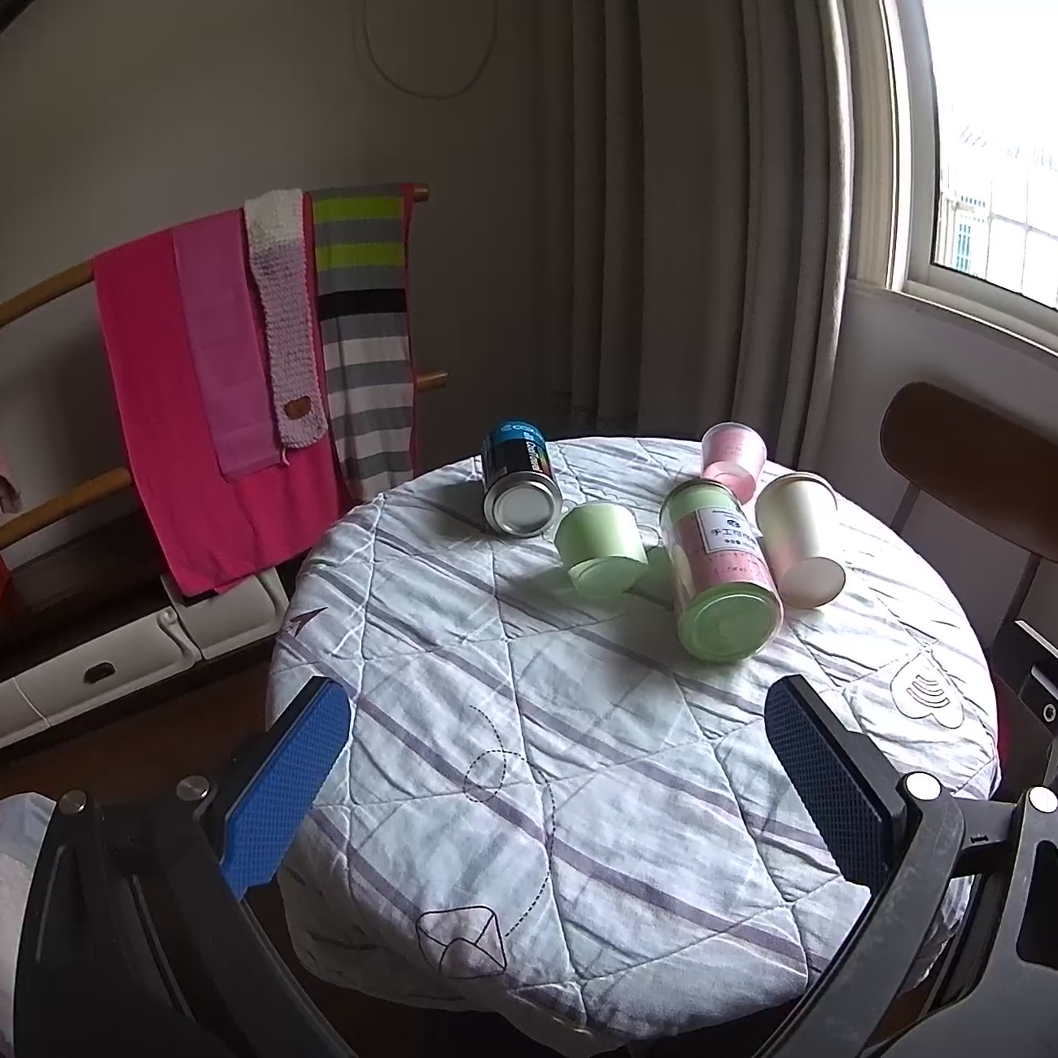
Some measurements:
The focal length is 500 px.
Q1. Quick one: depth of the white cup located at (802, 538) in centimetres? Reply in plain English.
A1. The distance from the camera to the white cup located at (802, 538) is 32.9 cm.

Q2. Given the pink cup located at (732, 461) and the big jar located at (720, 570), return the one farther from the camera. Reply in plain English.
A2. Between the pink cup located at (732, 461) and the big jar located at (720, 570), the one lying at greater depth is the pink cup.

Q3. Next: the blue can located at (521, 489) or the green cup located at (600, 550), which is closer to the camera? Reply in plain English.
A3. Looking at the blue can located at (521, 489) and the green cup located at (600, 550), what sits nearer the lens is the green cup.

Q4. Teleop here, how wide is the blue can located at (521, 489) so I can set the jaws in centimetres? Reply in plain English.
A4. The estimated width of the blue can located at (521, 489) is 5.9 cm.

